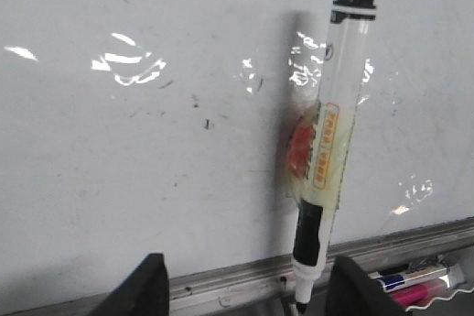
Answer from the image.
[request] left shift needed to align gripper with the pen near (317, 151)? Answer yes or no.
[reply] no
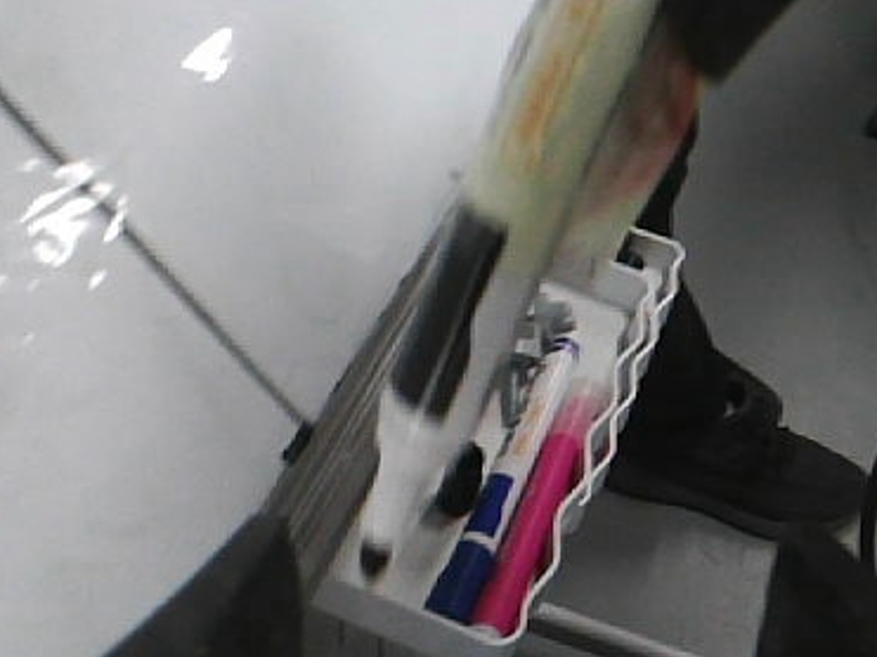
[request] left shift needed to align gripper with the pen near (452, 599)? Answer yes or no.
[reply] yes
